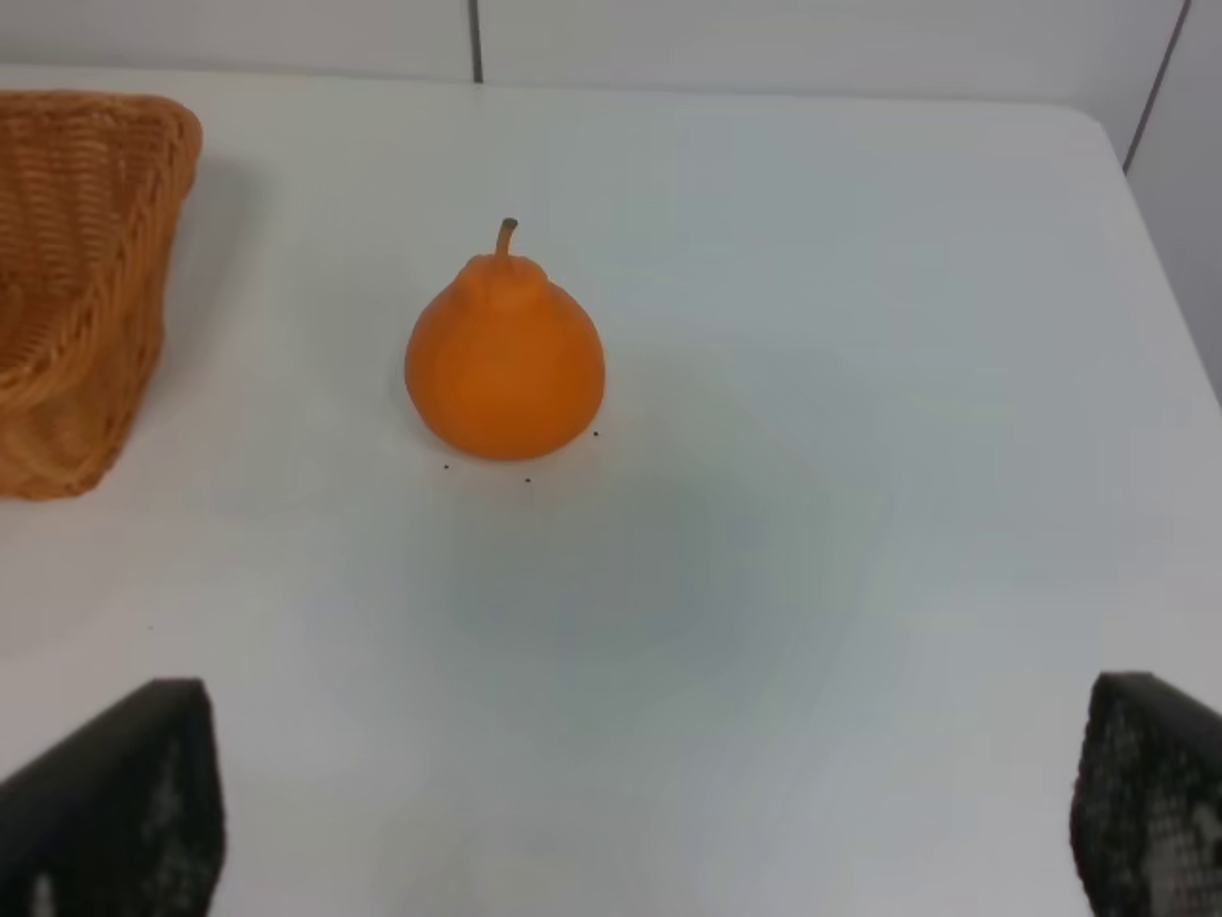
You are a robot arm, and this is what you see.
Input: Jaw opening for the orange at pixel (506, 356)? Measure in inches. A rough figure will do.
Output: 3 in
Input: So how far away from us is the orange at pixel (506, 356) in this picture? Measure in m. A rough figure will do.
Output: 0.46 m
